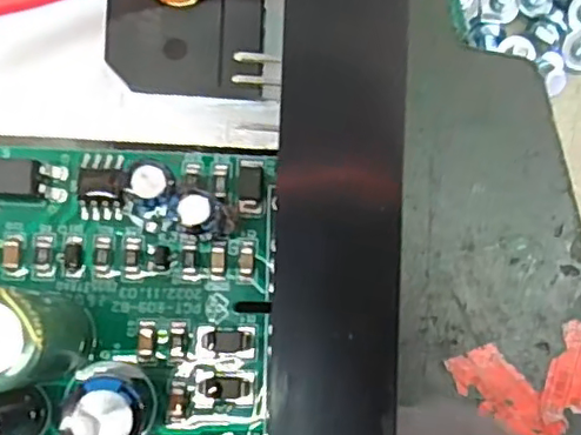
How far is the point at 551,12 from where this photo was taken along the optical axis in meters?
0.320

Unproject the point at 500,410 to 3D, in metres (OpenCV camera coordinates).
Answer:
(0.074, 0.068, 0.217)

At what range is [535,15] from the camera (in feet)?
1.047

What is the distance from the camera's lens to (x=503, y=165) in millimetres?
230

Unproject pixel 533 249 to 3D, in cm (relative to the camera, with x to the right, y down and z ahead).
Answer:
(8.7, 1.1, 22.5)

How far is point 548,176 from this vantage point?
0.230 m

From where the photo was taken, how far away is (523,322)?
22.2cm

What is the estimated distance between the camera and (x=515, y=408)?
0.217m

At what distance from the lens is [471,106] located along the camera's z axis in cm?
23.2

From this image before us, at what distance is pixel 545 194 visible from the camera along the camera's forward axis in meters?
0.229

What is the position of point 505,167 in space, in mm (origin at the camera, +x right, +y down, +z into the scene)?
(77, -18, 230)

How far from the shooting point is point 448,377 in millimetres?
220
